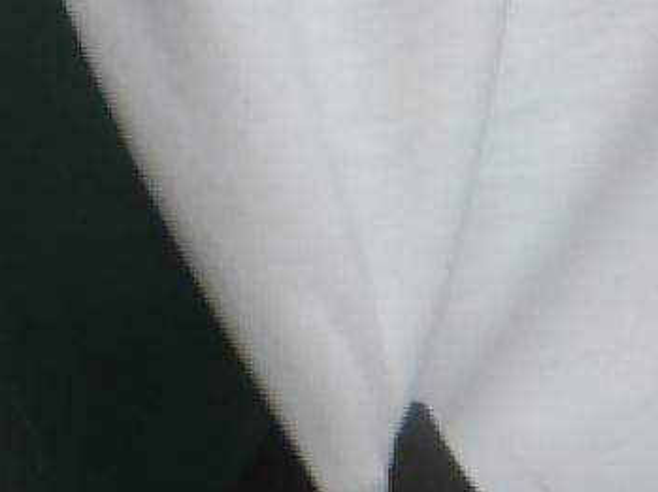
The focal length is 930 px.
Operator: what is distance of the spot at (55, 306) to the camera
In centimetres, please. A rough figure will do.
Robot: It's roughly 20 centimetres from the lens.
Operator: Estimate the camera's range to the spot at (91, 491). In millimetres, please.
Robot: Looks like 203 millimetres.
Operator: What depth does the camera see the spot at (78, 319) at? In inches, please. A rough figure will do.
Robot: 8 inches or so.
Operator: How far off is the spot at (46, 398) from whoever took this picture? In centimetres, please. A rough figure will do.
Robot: About 20 centimetres from the camera.
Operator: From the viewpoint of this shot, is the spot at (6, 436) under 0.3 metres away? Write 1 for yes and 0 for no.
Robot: 1
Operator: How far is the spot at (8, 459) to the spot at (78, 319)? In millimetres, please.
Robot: Looks like 32 millimetres.
